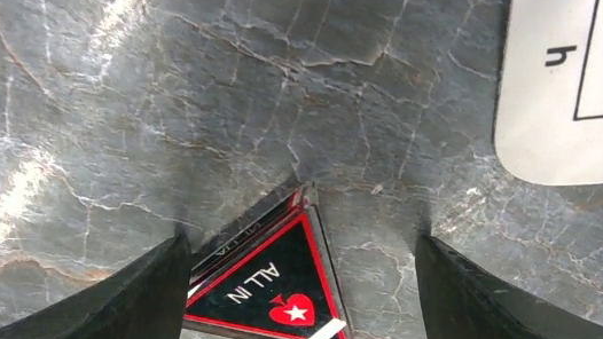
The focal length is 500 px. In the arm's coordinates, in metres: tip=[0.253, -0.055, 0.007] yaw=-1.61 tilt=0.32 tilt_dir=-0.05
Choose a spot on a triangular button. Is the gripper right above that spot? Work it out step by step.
Triangular button: at (269, 300)
Where the gripper would land: (302, 250)
Gap right in the image ≈ -0.009 m
Gap up in the image ≈ -0.014 m
Image right, in the arm's axes = (cos(yaw), sin(yaw)) = (cos(-1.61), sin(-1.61)) = (-0.039, -0.999)
Image up, in the arm's axes = (-sin(yaw), cos(yaw)) = (0.999, -0.039)
Move = gap right * image right + gap up * image up = -0.009 * (-0.039, -0.999) + (-0.014) * (0.999, -0.039) = (-0.014, 0.010) m
New position = tip + move = (0.253, -0.055) + (-0.014, 0.010) = (0.239, -0.045) m
Distance to move = sqrt((-0.014)^2 + 0.010^2) = 0.017 m
Lined up (within 0.02 m)? 0.017 < 0.02, so yes
